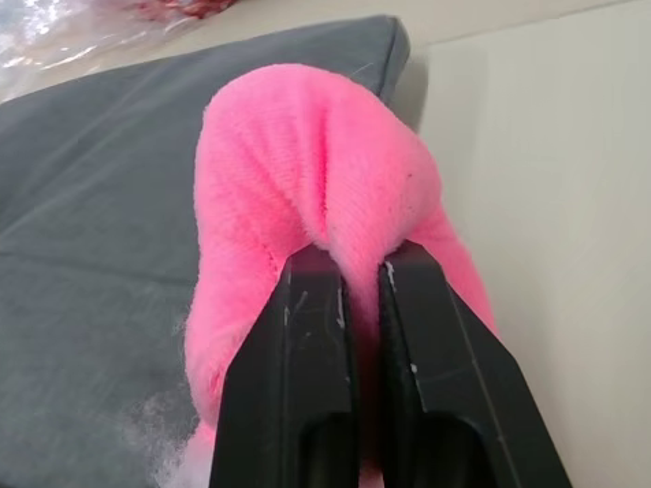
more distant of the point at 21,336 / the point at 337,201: point at 21,336
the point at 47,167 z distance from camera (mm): 311
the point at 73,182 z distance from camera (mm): 277
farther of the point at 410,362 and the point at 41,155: point at 41,155
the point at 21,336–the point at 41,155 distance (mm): 166
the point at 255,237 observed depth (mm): 94
